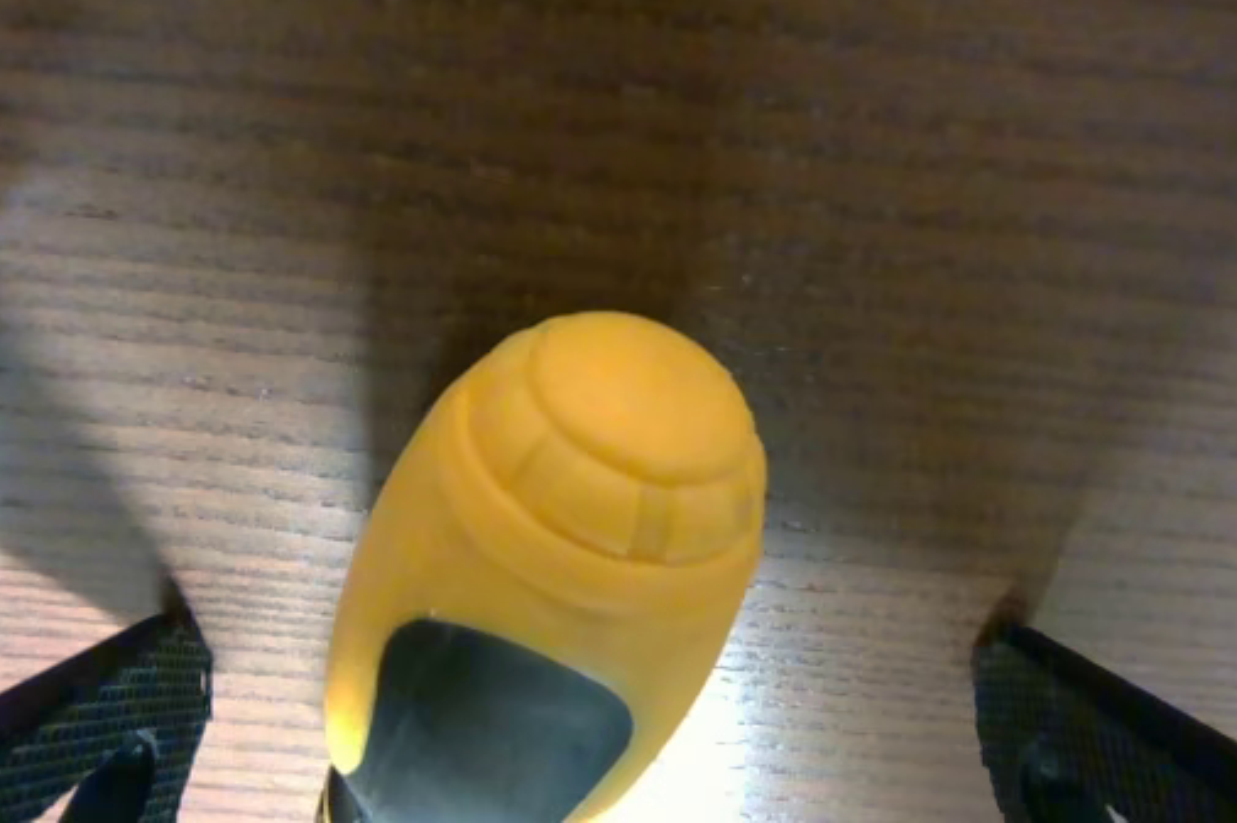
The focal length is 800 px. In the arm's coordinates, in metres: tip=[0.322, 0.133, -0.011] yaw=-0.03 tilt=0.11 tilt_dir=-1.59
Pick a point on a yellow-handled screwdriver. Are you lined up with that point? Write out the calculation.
Yellow-handled screwdriver: pixel (535, 709)
Spot straight below the gripper: (586, 643)
Offset right in the image: about -0.003 m
Offset up in the image: about 0.030 m, ignoring height (the point only appears below the landing spot because of the viewpoint)
Image right, in the arm's axes = (cos(yaw), sin(yaw)) = (cos(-0.03), sin(-0.03)) = (1.000, -0.030)
Image up, in the arm's axes = (-sin(yaw), cos(yaw)) = (0.030, 1.000)
Move = offset right * image right + offset up * image up = -0.003 * (1.000, -0.030) + 0.030 * (0.030, 1.000) = (-0.002, 0.030) m
Target = tip + move = (0.322, 0.133) + (-0.002, 0.030) = (0.320, 0.163) m
Length of the move = sqrt((-0.002)^2 + 0.030^2) = 0.030 m
Lined up (within 0.02 m)? 0.030 >= 0.02, so no
